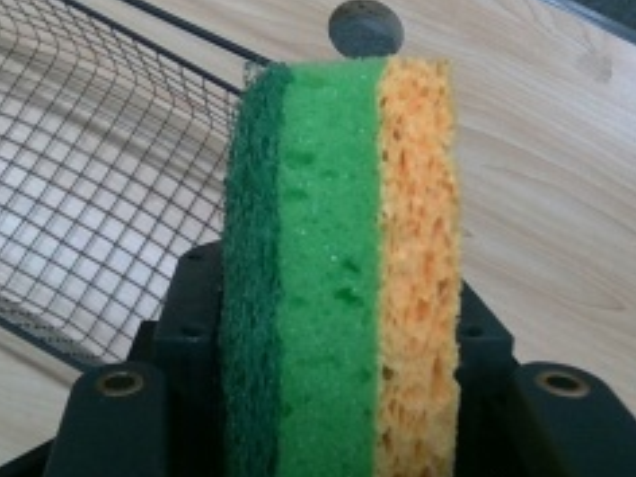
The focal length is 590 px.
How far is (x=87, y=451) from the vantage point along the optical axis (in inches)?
2.27

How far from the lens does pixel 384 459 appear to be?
6.5cm

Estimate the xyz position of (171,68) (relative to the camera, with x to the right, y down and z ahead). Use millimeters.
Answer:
(-87, -100, 341)

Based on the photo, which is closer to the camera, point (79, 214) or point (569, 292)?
point (79, 214)

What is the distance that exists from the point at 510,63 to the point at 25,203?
1.031 feet

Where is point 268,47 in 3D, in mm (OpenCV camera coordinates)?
(-32, -120, 370)

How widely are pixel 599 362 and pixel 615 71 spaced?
0.639 ft

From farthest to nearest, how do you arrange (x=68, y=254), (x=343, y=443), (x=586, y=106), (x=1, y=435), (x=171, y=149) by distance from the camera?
(x=586, y=106) → (x=171, y=149) → (x=68, y=254) → (x=1, y=435) → (x=343, y=443)

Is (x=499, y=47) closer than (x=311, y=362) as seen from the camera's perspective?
No

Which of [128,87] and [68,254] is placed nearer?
[68,254]

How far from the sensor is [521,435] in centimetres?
6.9

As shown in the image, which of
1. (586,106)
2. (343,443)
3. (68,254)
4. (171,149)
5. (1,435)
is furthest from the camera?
(586,106)

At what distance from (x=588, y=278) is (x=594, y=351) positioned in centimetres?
4.3

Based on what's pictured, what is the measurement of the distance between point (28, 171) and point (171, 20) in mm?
122

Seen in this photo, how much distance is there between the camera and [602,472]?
2.33 inches

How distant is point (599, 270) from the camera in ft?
1.19

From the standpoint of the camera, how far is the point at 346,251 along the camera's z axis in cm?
6.6

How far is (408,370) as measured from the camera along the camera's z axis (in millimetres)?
65

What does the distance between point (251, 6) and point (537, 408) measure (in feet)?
1.17

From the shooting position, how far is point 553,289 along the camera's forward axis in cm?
35.5

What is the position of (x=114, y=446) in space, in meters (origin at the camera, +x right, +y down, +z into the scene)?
(-0.021, 0.022, 0.059)

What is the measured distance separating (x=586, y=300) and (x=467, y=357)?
12.21 inches

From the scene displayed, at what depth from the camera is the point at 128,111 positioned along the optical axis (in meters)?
0.34
